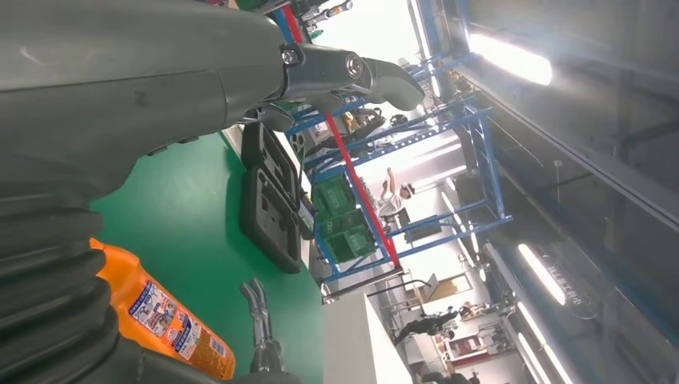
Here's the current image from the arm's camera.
- At what distance from the camera does the surface at column 127, row 305 appear, in metres? Just the number.
= 0.345
